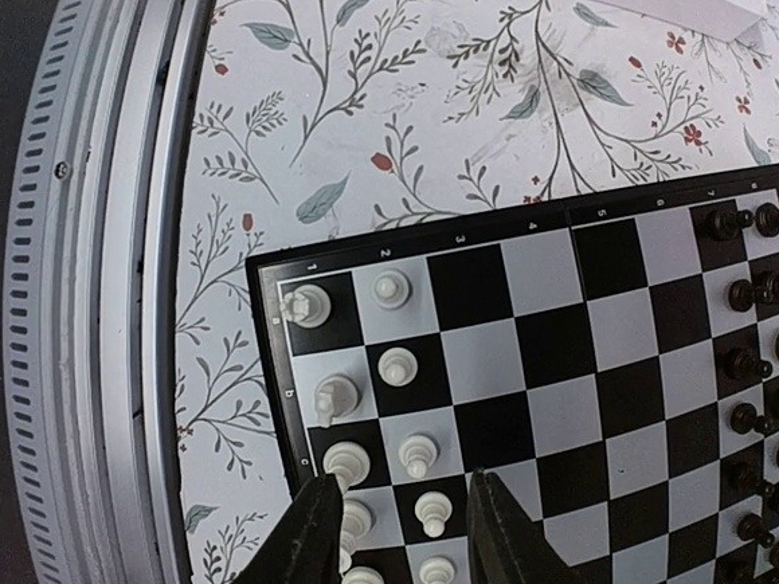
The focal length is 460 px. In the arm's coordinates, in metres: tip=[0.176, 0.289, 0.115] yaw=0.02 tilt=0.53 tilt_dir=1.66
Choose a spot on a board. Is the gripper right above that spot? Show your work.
Board: at (571, 326)
Spot straight below the gripper: (409, 406)
Offset right in the image ≈ 0.070 m
Offset up in the image ≈ 0.031 m
Image right, in the arm's axes = (cos(yaw), sin(yaw)) = (cos(0.02), sin(0.02)) = (1.000, 0.020)
Image up, in the arm's axes = (-sin(yaw), cos(yaw)) = (-0.020, 1.000)
Move = offset right × image right + offset up × image up = 0.070 × (1.000, 0.020) + 0.031 × (-0.020, 1.000) = (0.069, 0.032) m
Target = tip + move = (0.176, 0.289) + (0.069, 0.032) = (0.245, 0.321) m
Length of the move = √(0.069² + 0.032²) = 0.076 m
Lined up (within 0.02 m)? 0.076 ≥ 0.02, so no
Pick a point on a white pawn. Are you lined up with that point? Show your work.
White pawn: at (434, 508)
Spot straight below the gripper: (409, 406)
Offset right in the image ≈ 0.010 m
Offset up in the image ≈ -0.044 m
Image right, in the arm's axes = (cos(yaw), sin(yaw)) = (cos(0.02), sin(0.02)) = (1.000, 0.020)
Image up, in the arm's axes = (-sin(yaw), cos(yaw)) = (-0.020, 1.000)
Move = offset right × image right + offset up × image up = 0.010 × (1.000, 0.020) + (-0.044) × (-0.020, 1.000) = (0.011, -0.044) m
Target = tip + move = (0.176, 0.289) + (0.011, -0.044) = (0.187, 0.245) m
Length of the move = √(0.011² + (-0.044)²) = 0.045 m
Lined up (within 0.02 m)? 0.045 ≥ 0.02, so no
